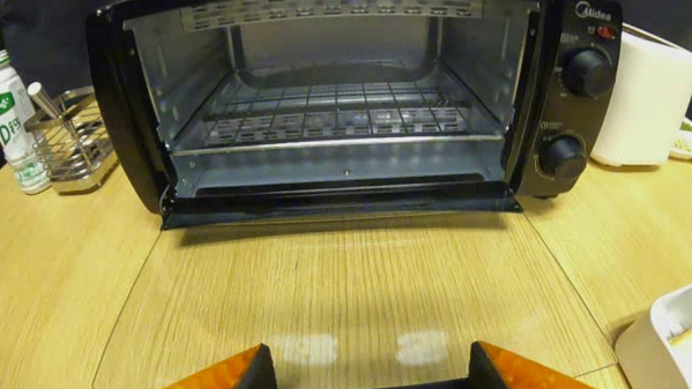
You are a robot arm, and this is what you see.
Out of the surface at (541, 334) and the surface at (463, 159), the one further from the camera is the surface at (463, 159).
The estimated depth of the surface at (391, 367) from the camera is 0.182 m.
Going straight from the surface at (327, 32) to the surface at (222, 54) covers 0.122 m.
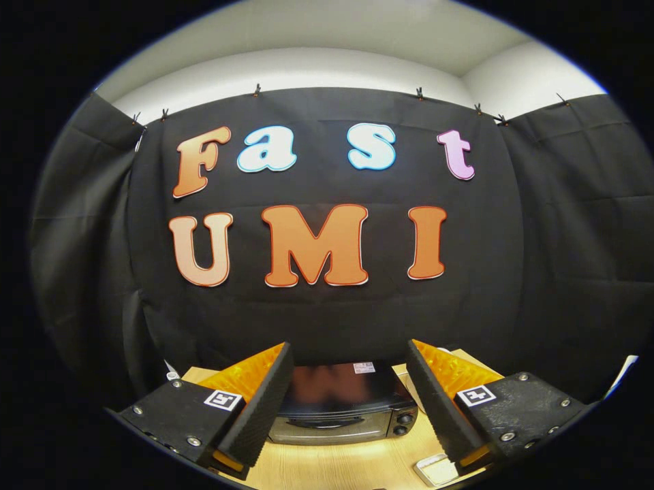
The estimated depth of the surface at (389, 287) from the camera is 0.741 m.
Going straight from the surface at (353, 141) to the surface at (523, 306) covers 1.188 m.
